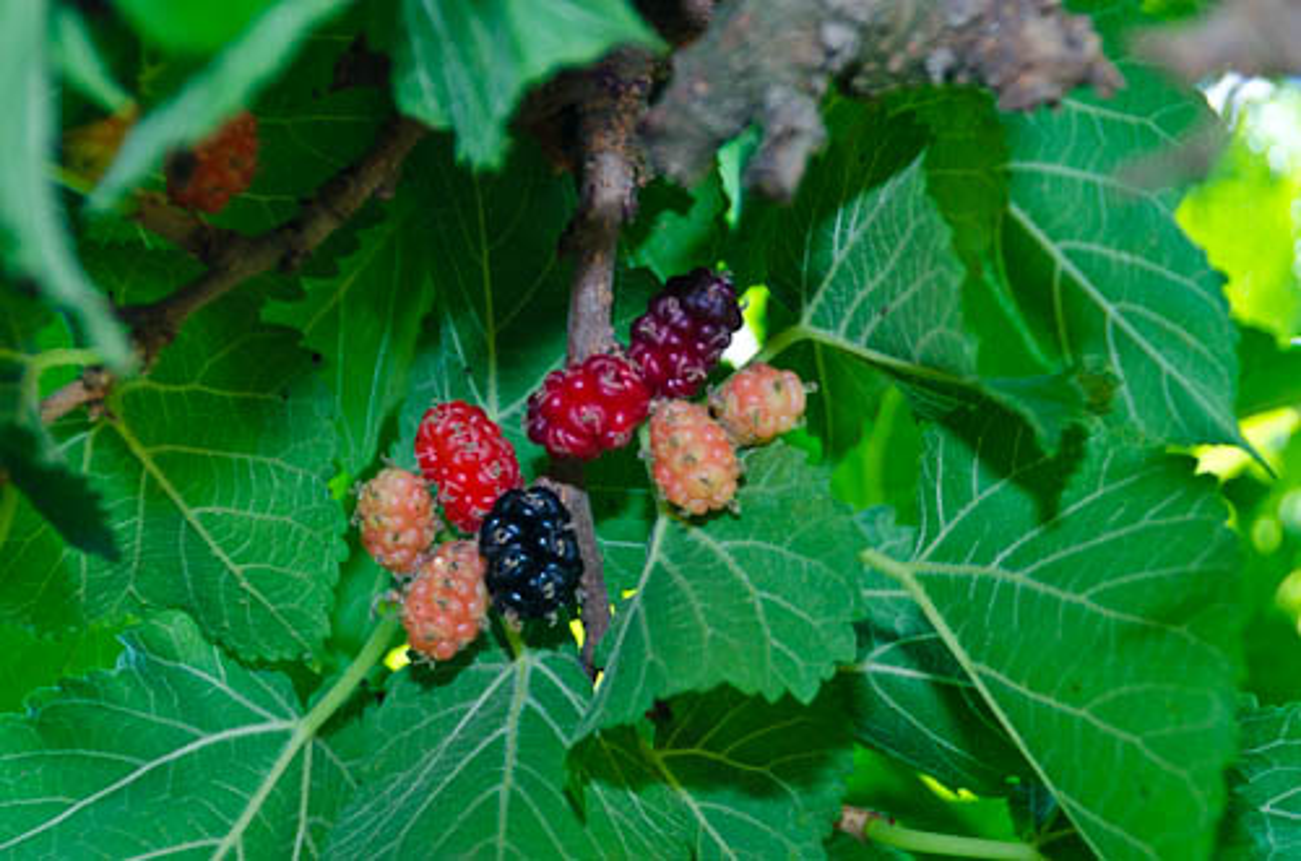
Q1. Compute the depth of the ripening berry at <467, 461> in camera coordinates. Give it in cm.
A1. 32.0 centimetres.

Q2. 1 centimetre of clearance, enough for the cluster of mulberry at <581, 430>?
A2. no

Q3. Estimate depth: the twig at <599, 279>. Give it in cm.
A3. Its depth is about 31.3 centimetres.

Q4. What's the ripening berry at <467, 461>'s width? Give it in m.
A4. Looks like 0.014 metres.

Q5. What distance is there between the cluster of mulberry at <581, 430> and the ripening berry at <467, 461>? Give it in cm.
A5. It's about 2.3 centimetres.

